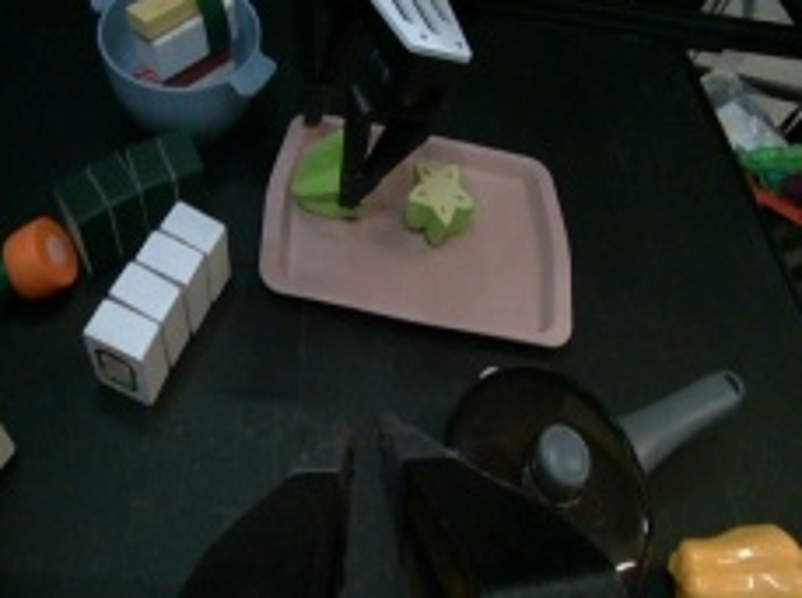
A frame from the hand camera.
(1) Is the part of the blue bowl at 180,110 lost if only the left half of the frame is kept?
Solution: No.
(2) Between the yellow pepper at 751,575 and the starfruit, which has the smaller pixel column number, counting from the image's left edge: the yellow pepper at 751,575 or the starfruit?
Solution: The starfruit.
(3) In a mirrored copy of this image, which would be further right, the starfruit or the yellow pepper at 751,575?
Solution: The starfruit.
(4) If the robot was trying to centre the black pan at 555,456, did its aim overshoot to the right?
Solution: No.
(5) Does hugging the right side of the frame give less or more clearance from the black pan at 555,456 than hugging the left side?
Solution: Less.
